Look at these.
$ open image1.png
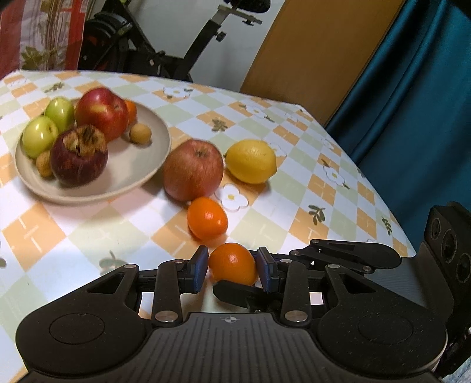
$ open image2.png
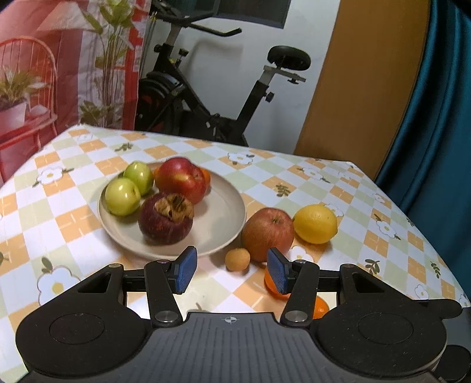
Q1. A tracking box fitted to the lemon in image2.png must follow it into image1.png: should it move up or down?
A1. up

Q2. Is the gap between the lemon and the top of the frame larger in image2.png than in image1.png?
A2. yes

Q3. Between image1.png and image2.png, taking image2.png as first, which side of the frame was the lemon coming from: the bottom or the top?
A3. the bottom

